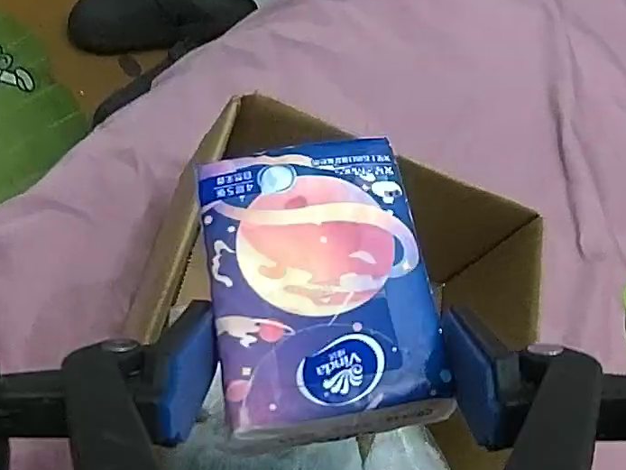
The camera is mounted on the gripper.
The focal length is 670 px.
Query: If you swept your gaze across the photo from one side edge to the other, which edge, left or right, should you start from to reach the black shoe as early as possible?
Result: Left.
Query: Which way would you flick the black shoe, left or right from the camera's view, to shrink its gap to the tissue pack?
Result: Right.
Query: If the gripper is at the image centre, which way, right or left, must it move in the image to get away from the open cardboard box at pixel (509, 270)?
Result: Left.
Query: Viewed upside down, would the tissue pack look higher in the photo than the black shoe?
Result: Yes.
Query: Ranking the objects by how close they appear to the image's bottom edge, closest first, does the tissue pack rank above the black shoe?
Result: Yes.
